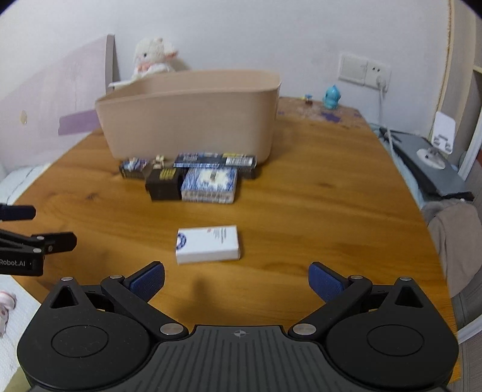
To land on the beige plastic bin near x=168, y=115, should the white box near x=199, y=244 move up or down on screen? -> Up.
Which horizontal direction must the beige plastic bin near x=168, y=115 itself travel to be centred in the picture? -> Right.
